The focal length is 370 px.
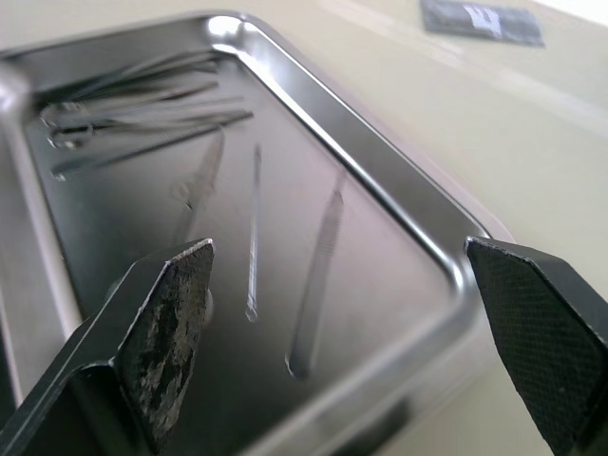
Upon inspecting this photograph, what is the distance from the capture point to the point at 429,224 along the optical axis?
0.192 m

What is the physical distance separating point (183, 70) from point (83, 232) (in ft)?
0.516

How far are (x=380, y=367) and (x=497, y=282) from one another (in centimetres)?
7.9

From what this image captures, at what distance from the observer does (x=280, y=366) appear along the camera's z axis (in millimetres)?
148

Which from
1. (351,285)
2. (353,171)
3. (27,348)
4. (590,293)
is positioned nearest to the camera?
(590,293)

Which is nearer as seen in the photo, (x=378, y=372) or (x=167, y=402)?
(x=167, y=402)

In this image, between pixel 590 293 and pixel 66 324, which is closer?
pixel 590 293

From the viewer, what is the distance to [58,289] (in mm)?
158

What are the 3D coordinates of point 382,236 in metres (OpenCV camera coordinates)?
(0.042, 0.006, 0.197)

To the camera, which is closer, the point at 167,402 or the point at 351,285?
the point at 167,402

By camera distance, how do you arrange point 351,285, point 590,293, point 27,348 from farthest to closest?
point 351,285 > point 27,348 > point 590,293

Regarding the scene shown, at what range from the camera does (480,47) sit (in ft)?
1.215

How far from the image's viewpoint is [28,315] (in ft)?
0.474

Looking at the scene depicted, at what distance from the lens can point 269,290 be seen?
17.2cm

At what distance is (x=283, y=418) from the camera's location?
5.27 inches

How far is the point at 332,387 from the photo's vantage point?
0.143m

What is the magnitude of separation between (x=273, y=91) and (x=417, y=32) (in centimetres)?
19.6

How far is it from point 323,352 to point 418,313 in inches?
1.91

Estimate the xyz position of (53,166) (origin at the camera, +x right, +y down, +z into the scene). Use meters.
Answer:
(-0.139, -0.032, 0.206)

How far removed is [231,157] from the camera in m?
0.231

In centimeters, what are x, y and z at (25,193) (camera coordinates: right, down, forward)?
(-14.3, -1.6, 18.9)

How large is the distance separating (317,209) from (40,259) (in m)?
0.134

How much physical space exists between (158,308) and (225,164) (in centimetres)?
16.9
